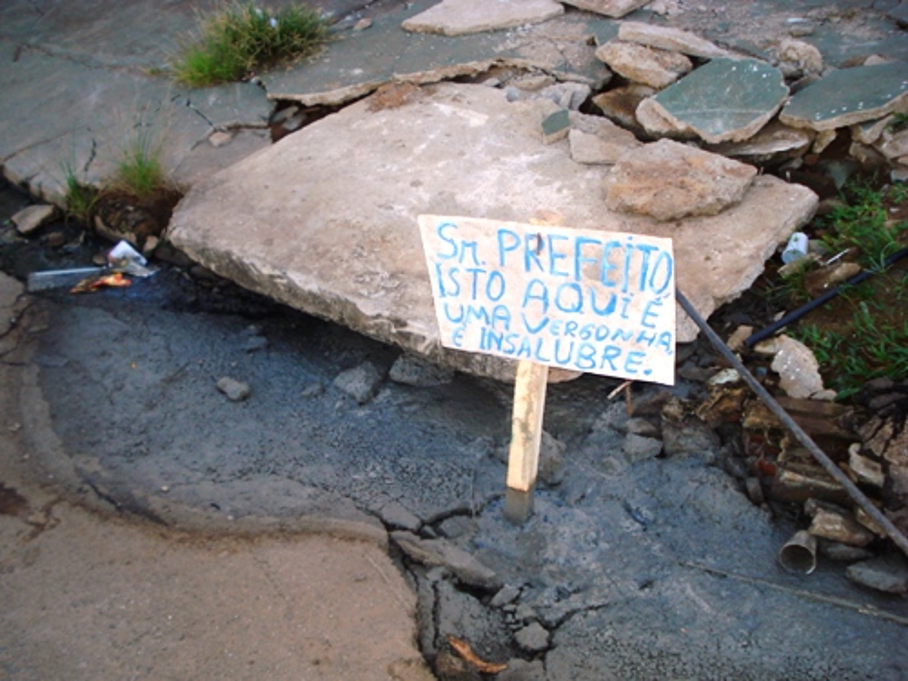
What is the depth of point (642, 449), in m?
2.777
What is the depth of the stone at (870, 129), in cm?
327.0
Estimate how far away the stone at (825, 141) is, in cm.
339.5
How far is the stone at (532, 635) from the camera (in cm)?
231.1
